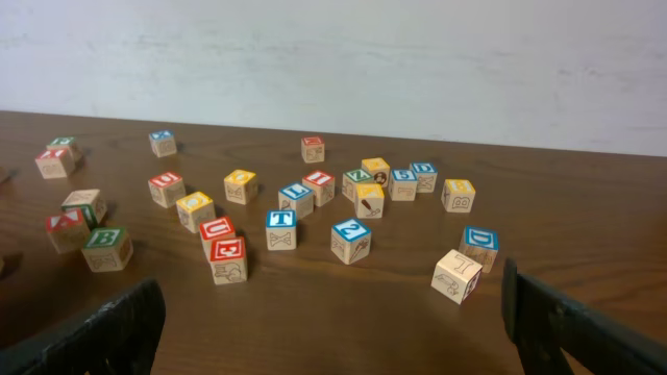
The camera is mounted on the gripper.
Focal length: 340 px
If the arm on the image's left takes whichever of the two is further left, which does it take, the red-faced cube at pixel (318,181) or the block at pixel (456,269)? The red-faced cube
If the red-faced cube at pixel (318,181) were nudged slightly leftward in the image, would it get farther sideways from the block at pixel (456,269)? Yes
